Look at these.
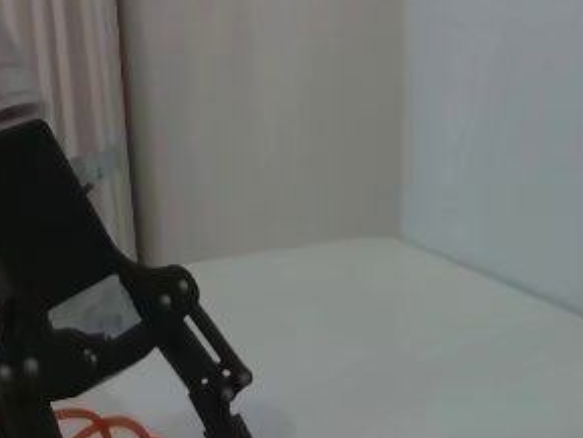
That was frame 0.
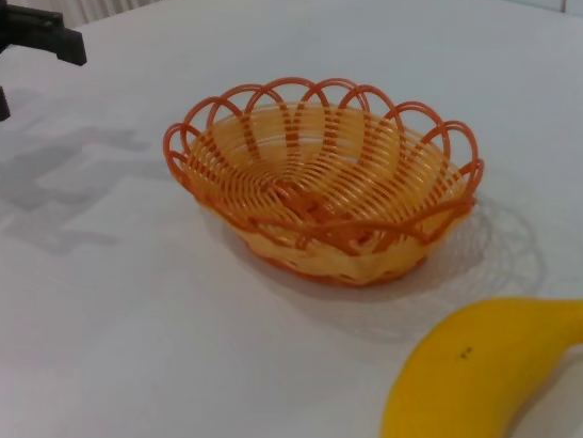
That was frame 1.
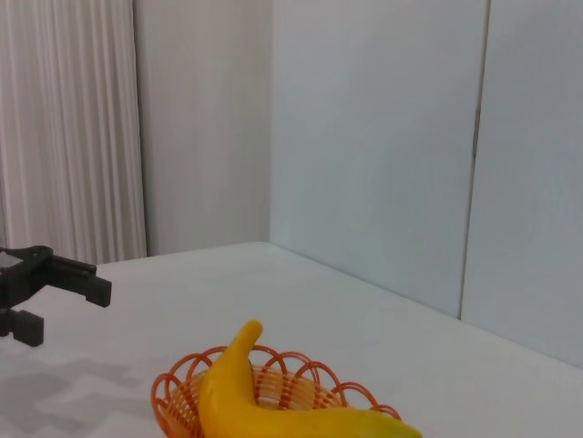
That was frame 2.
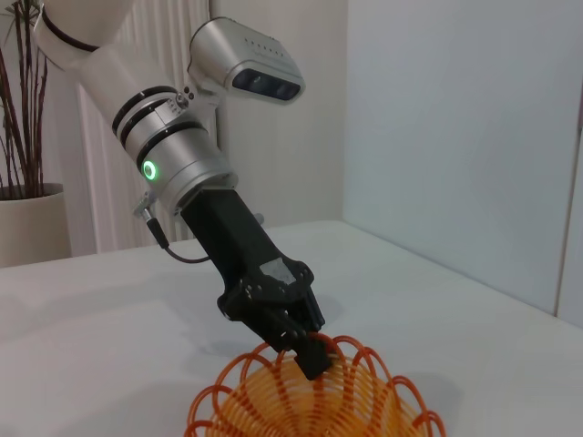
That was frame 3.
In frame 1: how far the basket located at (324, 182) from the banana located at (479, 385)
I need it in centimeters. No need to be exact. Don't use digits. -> Seventeen centimetres.
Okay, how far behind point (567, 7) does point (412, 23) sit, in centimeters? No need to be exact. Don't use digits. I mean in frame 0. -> Sixteen centimetres.
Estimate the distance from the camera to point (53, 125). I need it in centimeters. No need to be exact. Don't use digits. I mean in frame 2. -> One hundred thirty-nine centimetres.
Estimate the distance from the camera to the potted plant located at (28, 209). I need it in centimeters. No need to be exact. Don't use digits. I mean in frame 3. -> One hundred seventy centimetres.
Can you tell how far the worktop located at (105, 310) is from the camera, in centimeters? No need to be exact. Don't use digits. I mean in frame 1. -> Thirty-one centimetres.
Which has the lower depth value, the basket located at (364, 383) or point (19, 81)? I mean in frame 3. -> The basket located at (364, 383).
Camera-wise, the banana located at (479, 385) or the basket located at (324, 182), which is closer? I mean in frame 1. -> The banana.
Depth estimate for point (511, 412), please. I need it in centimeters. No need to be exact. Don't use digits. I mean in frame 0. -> Fifty-seven centimetres.
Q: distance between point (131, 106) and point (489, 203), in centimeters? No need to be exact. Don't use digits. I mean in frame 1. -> Thirty-one centimetres.
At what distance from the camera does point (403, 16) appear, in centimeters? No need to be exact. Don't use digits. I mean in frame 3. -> Sixty-eight centimetres.
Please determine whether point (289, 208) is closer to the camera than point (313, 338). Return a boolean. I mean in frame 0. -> False
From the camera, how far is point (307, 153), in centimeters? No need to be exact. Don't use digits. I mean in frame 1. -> Thirty-seven centimetres.
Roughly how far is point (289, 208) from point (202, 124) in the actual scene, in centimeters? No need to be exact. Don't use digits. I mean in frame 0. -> Twenty-three centimetres.
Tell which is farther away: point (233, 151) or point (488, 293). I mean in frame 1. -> Point (233, 151).
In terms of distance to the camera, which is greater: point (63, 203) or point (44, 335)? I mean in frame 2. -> Point (63, 203).
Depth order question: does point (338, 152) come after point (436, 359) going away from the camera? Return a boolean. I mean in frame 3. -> True
